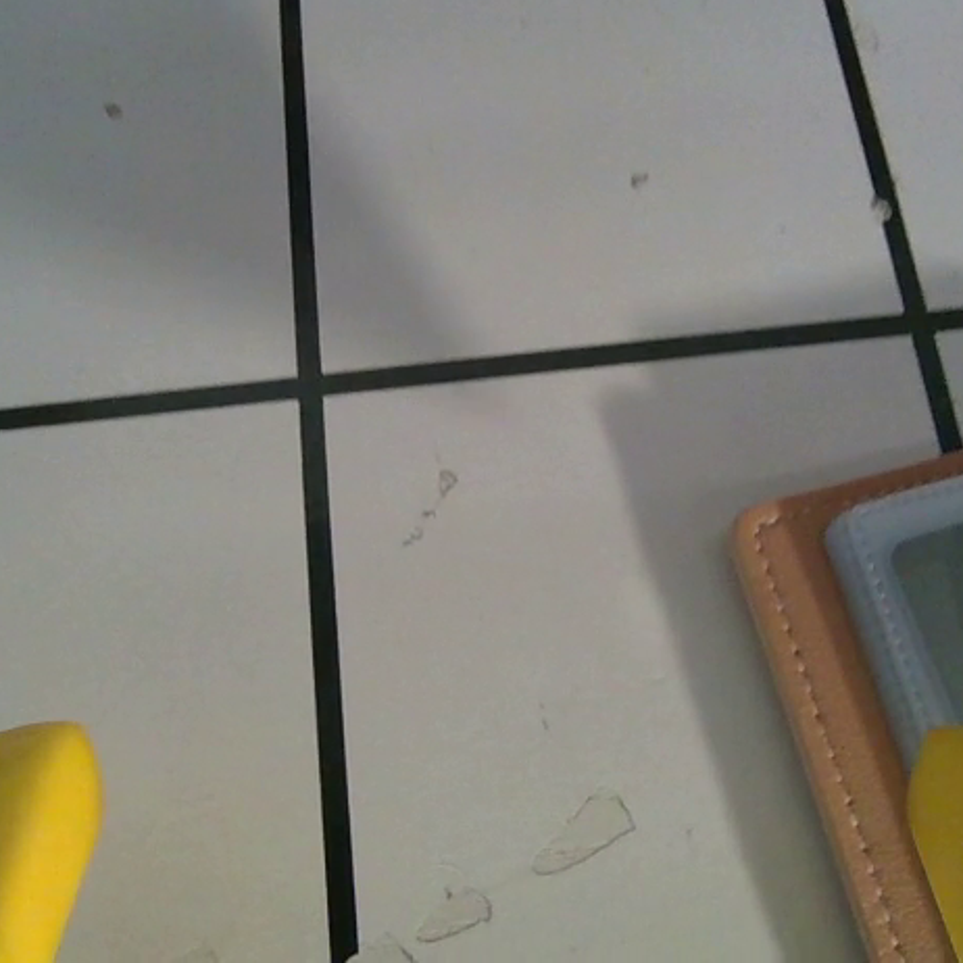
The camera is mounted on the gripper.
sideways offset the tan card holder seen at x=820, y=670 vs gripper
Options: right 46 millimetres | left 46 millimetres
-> right 46 millimetres
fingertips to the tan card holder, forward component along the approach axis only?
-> 24 millimetres
